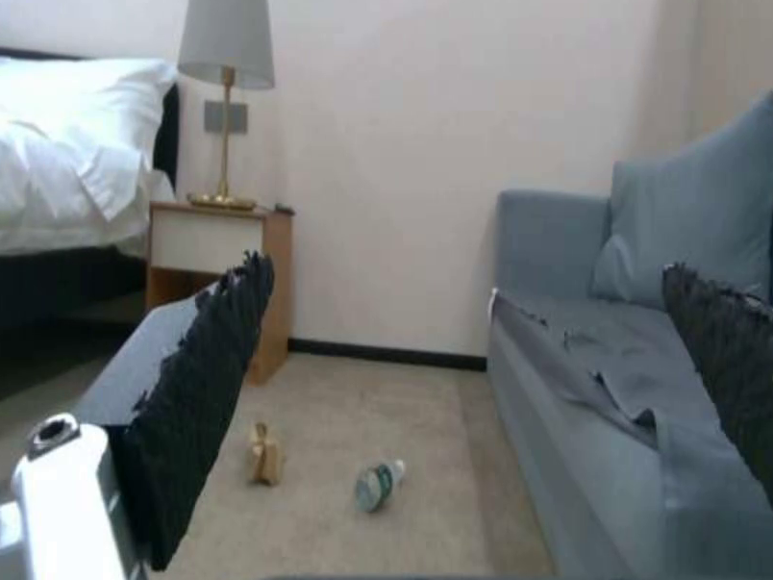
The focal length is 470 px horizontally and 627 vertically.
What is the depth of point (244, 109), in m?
1.941
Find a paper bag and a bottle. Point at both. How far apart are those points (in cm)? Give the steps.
Paper bag: at (266, 453), depth: about 105.0 cm
Bottle: at (379, 484), depth: about 99.0 cm
Difference in the image plane: about 26.1 cm
Depth difference = 105.0 - 99.0 = 6.0 cm
Distance = sqrt(difference in the image plane^2 + depth difference^2) = sqrt(26.1^2 + 6.0^2) = 26.8 cm
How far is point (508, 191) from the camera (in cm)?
184.4
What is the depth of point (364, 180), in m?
1.962
